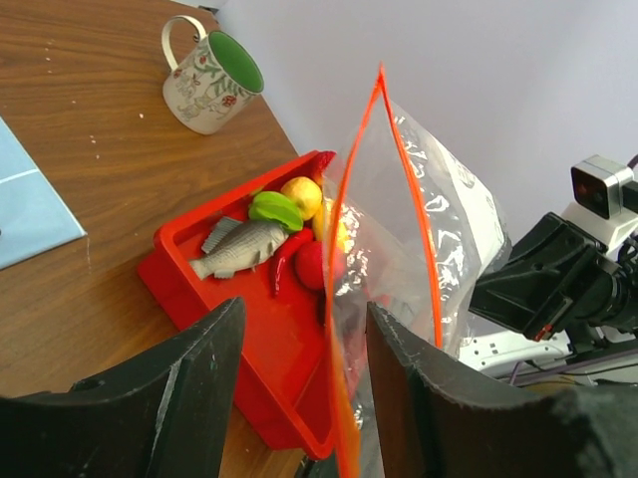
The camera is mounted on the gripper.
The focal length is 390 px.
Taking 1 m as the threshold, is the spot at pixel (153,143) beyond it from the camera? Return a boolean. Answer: false
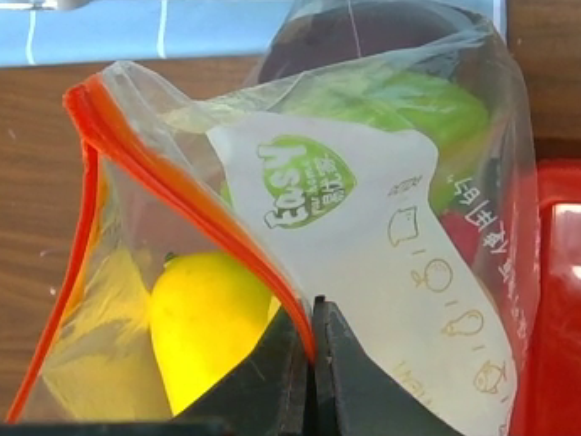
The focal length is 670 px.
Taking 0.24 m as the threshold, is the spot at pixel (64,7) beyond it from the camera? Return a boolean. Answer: true
